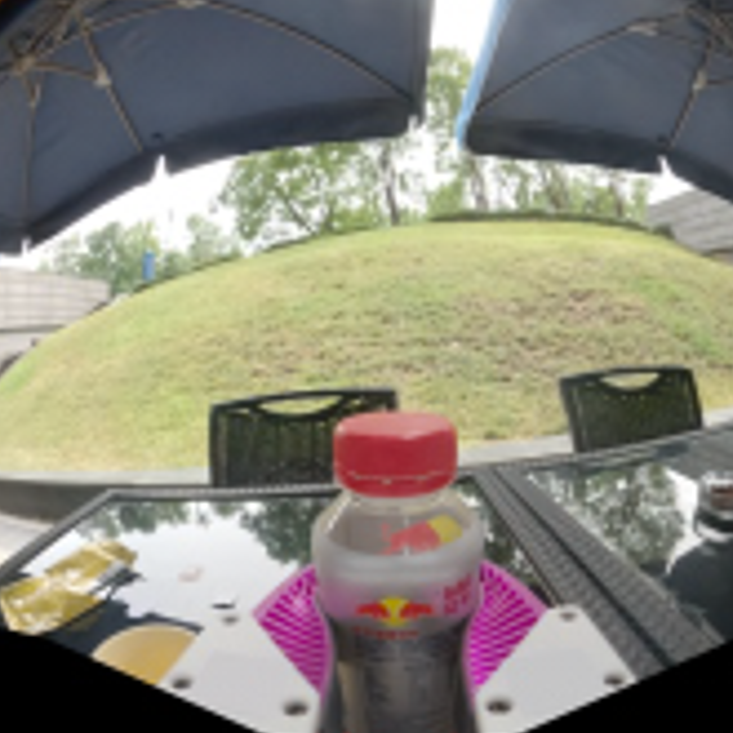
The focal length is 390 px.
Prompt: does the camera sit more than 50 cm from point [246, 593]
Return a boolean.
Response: false

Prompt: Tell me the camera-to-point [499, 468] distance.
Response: approximately 63.3 cm

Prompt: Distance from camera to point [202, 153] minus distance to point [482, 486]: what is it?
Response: approximately 93.4 cm

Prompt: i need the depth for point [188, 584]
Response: approximately 35.0 cm

